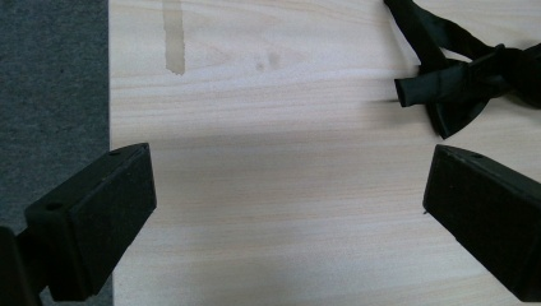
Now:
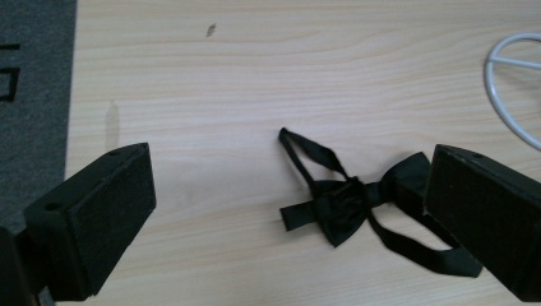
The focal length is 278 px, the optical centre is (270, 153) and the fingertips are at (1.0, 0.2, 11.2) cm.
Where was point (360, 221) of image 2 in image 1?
[477, 110]
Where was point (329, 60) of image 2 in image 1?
out of view
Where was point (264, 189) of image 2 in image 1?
[365, 61]
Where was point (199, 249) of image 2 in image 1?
[286, 123]
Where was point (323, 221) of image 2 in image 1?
[435, 104]
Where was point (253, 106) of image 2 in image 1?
out of view
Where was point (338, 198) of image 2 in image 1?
[473, 71]
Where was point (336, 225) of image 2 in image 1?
[451, 110]
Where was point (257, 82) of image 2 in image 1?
out of view
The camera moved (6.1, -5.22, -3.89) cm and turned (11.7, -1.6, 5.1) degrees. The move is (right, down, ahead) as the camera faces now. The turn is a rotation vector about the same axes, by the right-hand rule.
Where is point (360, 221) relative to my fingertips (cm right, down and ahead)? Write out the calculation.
In image 1: (477, 110)
Lens distortion: small
Without the rotation = (477, 110) rotated by (-11.7, 1.6, -5.1) degrees = (483, 148)
Disparity in x = 483 - 360 = 123 px
Pixels from centre = 483 - 270 = 213 px
Depth = (focal length * move right - pixels from centre * move ahead) / disparity = (278 * 6.1 - 213 * (-3.89)) / 123 = (1695.8 - (-828.57)) / 123 = 2524.37 / 123 = 20.5 cm
Right of the camera = (x - centre x) * depth / focal length = (360 - 270) * 20.5 / 278 = 6.6 cm
Down from the camera = (y - centre y) * depth / focal length = (221 - 153) * 20.5 / 278 = 5.0 cm
From the fingertips = (right, down, depth) - fingertips = (6.6, 5.0, 20.5) - (1.0, 0.2, 11.2) = (5.6, 4.8, 9.3) cm
Between the fingers? no
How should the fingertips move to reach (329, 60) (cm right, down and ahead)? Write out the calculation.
In image 1: out of view, so can't triangulate
Depth ~ 25.4 cm
Right of the camera = (x - centre x) * depth / focal length = (329 - 270) * 25.4 / 278 = 5.4 cm
Down from the camera = (y - centre y) * depth / focal length = (60 - 153) * 25.4 / 278 = -8.5 cm
From the fingertips = (right, down, depth) - fingertips = (5.4, -8.5, 25.4) - (1.0, 0.2, 11.2) = (4.4, -8.7, 14.2) cm
Between the fingers? no
